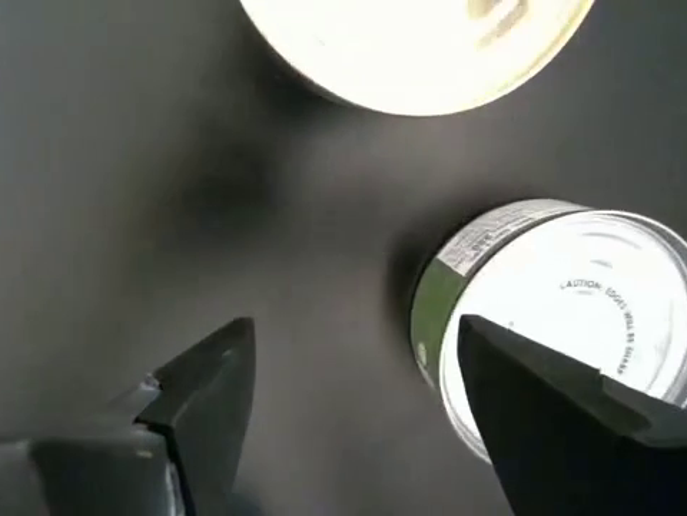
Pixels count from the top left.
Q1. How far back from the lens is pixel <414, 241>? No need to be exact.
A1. 16 cm

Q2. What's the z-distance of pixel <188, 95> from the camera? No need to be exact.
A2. 13 cm

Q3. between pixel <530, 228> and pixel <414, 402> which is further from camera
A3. Pixel <414, 402>

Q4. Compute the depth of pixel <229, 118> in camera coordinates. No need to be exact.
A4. 14 cm

